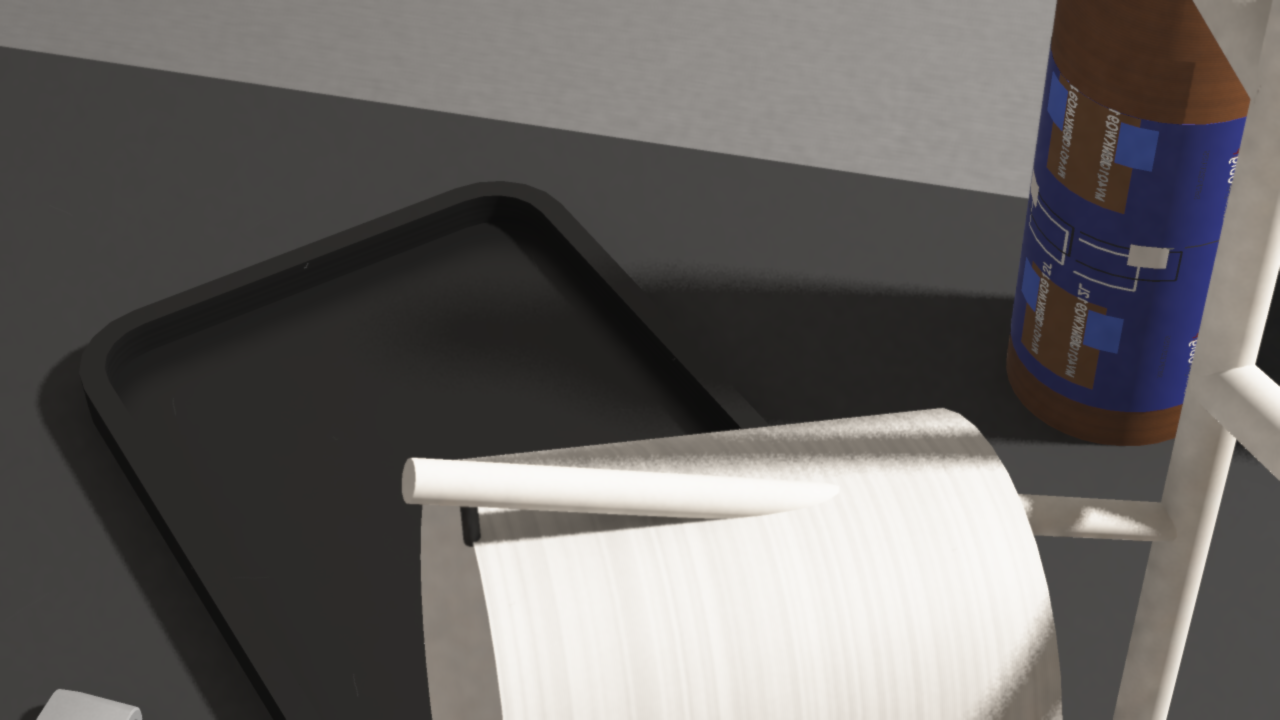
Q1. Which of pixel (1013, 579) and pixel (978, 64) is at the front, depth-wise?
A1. pixel (1013, 579)

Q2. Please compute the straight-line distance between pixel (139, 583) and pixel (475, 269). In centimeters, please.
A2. around 16.5 cm

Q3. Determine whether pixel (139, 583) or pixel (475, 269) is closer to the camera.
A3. pixel (139, 583)

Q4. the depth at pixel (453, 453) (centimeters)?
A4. around 66.1 cm

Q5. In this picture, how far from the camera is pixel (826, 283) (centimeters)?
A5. around 72.2 cm

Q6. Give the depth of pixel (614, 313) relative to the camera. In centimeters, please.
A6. around 70.6 cm

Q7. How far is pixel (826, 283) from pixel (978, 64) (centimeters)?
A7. around 172.0 cm

